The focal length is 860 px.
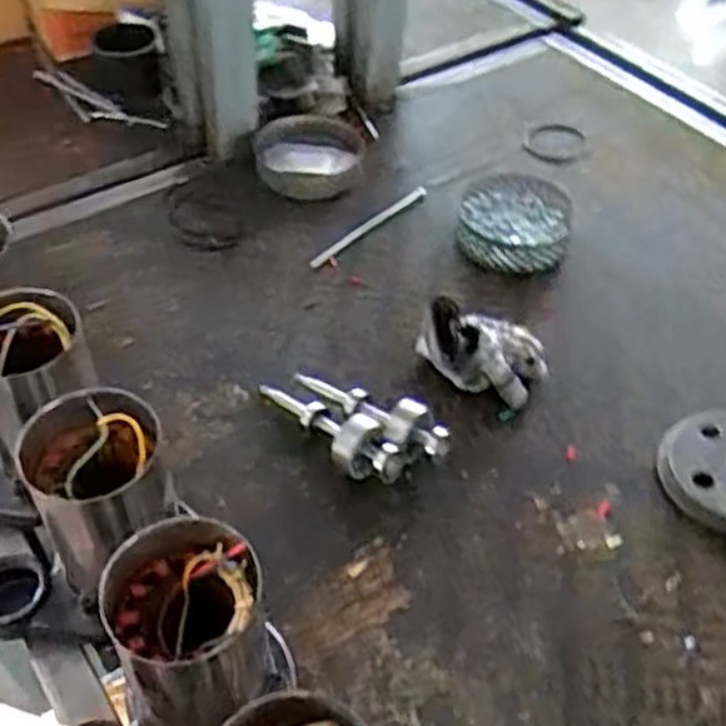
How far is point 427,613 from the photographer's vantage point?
2.232 feet

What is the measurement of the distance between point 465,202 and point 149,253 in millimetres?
368

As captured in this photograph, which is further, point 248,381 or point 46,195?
point 46,195

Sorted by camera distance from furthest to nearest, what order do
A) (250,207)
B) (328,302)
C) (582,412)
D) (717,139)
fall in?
(717,139) → (250,207) → (328,302) → (582,412)

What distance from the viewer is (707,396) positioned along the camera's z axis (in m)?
0.83

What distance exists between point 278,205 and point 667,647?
2.083 ft

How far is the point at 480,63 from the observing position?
126.9 cm

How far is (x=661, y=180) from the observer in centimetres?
108.6

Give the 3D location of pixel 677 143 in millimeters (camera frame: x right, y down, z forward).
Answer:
(420, -293, 1142)

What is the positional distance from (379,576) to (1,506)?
1.019 ft

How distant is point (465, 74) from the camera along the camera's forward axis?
1.24 meters

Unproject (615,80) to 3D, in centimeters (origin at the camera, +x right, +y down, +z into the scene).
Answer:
(36.9, -41.3, 124.9)

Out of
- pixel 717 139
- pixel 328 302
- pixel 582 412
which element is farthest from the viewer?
pixel 717 139

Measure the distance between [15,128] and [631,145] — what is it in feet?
2.65

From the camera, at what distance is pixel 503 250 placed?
0.94 metres

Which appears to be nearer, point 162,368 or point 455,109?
point 162,368

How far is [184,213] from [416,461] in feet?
1.41

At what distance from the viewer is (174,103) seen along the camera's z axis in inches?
45.43

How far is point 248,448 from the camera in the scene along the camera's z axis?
0.78m

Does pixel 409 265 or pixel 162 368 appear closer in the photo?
pixel 162 368

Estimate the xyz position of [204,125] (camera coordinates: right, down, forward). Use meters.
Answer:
(-0.212, -0.318, 1.142)

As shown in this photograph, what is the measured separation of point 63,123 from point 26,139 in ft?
0.21

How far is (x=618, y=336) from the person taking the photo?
0.88 meters
